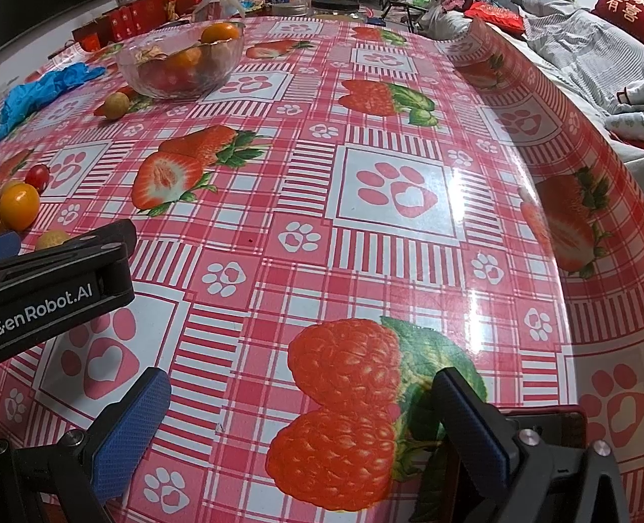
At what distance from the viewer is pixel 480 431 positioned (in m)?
0.069

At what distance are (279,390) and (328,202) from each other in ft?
0.322

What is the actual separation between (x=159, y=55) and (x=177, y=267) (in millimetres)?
240

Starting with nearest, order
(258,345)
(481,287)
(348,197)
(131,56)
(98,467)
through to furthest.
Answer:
1. (98,467)
2. (258,345)
3. (481,287)
4. (348,197)
5. (131,56)

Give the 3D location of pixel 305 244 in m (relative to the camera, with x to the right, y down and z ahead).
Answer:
(-0.008, -0.008, 0.146)

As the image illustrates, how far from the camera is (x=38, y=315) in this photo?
5.8 cm

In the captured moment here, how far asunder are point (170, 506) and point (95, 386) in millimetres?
59

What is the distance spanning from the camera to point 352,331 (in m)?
0.122

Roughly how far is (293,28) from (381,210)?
401mm

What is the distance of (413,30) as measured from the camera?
1.707 metres

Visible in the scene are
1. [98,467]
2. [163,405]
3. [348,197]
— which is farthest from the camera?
[348,197]

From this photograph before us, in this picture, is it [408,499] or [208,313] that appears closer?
[408,499]

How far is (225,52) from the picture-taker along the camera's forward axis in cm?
21.3

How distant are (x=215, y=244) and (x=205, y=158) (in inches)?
2.82

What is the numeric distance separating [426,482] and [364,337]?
0.065 m

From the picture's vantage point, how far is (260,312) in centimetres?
12.5

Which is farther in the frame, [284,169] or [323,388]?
[284,169]

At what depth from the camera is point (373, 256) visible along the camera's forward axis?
14.4 centimetres

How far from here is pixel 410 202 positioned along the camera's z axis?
167 mm

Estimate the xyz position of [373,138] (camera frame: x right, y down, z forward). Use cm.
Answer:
(3.6, -8.5, 20.0)

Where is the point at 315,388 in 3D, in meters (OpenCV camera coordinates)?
(-0.002, 0.047, 0.108)

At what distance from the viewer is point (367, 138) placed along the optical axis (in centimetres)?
20.0

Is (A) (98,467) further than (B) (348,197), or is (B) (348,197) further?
(B) (348,197)
